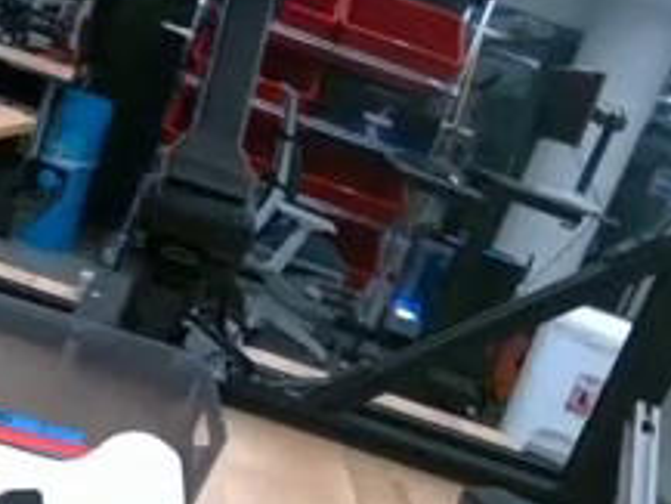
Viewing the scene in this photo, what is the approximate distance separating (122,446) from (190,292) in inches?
13.08

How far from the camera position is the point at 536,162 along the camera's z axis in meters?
4.469

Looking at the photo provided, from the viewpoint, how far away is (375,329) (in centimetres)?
459.4

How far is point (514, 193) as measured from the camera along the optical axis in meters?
4.240

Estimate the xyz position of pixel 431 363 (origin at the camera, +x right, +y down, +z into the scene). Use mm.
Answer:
(70, 86, 785)

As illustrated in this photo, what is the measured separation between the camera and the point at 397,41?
481.8cm

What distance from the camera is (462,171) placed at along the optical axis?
4.425 m

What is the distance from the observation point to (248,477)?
0.639 m

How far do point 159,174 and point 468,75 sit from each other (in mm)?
3959

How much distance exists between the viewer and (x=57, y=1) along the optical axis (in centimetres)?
468.3

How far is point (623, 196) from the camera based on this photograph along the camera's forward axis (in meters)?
4.836

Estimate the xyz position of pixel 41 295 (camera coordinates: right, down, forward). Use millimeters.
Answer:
(-239, 34, 793)

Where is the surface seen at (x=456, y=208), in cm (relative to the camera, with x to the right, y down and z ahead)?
(49.2, -17.3, 447.3)

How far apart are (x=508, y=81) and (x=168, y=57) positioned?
1.538 meters

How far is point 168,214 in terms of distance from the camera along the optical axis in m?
0.718
